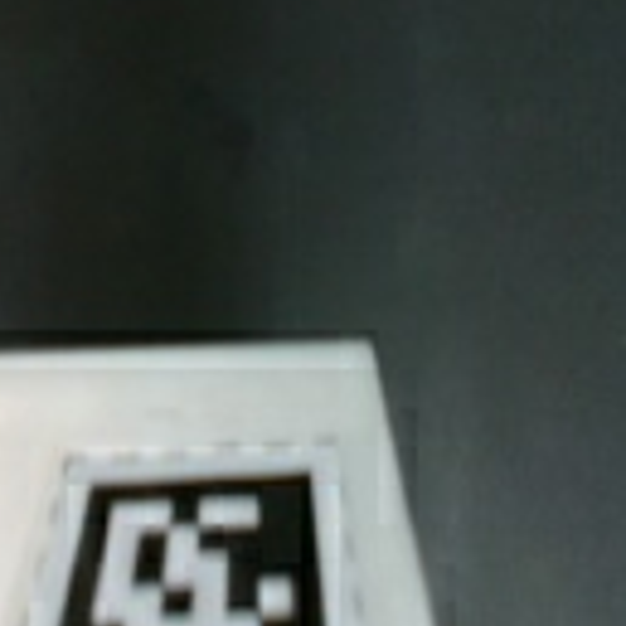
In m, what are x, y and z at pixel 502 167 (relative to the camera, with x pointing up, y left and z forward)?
(0.015, -0.034, 0.141)

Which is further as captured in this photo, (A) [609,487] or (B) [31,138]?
(A) [609,487]

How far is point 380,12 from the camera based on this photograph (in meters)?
0.134

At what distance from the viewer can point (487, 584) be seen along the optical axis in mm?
157

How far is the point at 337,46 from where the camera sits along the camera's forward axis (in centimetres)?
13.4

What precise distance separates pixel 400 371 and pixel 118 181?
0.184 feet

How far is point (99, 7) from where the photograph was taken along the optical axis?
0.426 feet

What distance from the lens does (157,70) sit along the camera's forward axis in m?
0.133

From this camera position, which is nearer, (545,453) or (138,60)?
(138,60)

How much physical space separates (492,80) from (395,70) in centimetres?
1.7

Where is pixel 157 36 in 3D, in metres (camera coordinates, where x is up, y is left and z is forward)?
(0.027, 0.027, 0.132)

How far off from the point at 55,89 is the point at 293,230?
0.146ft

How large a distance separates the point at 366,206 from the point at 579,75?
0.040 meters

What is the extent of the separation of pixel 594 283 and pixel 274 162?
6.1cm

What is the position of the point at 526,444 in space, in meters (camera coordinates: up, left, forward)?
(-0.014, -0.041, 0.152)

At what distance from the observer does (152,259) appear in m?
0.139

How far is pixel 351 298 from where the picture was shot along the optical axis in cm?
14.4

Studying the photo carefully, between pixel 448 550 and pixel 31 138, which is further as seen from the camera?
pixel 448 550

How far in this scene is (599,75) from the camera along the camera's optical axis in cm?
13.9

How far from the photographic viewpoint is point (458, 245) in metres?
0.143
